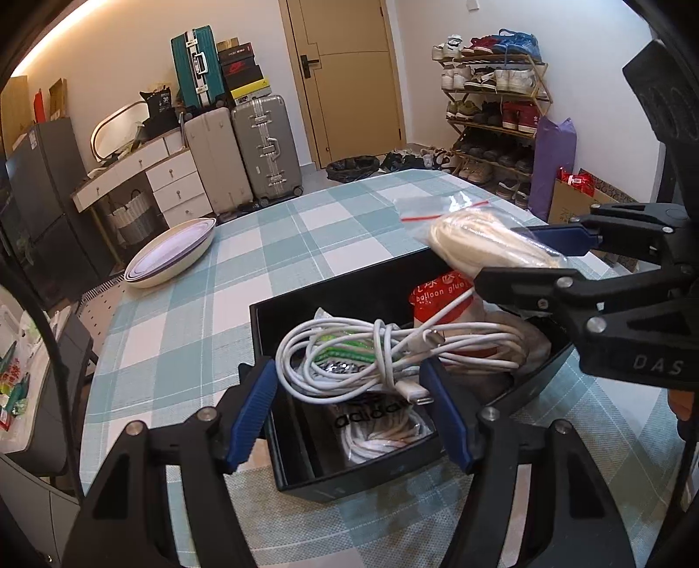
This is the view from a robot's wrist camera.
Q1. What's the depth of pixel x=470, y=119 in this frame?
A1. 122.4 centimeters.

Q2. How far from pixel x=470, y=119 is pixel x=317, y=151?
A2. 131.3 centimeters.

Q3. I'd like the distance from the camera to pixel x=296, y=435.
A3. 13.7 centimeters.

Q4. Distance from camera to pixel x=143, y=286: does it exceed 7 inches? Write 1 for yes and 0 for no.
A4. 1

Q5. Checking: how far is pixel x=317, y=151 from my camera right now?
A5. 207.6 centimeters.

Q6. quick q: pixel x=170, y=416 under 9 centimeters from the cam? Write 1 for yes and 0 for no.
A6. 0

